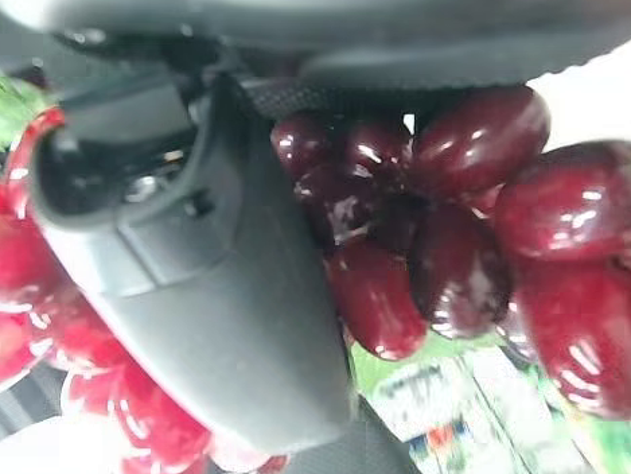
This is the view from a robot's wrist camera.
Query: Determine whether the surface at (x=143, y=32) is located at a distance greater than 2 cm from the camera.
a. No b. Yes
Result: b. Yes
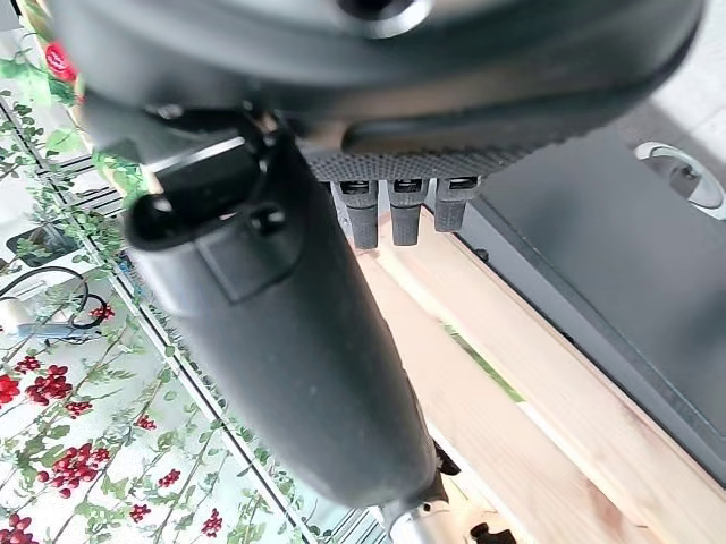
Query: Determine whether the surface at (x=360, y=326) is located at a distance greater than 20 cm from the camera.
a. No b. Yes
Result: a. No
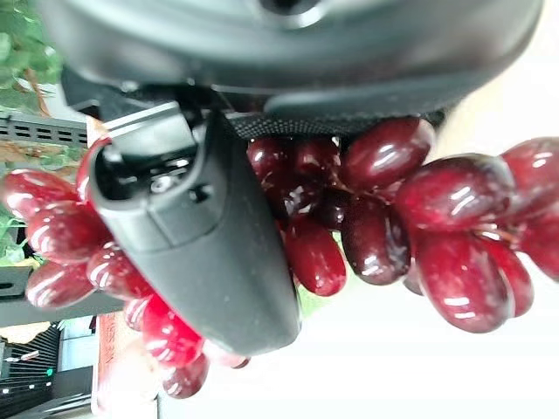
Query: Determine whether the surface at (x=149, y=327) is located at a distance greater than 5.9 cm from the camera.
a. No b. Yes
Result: b. Yes
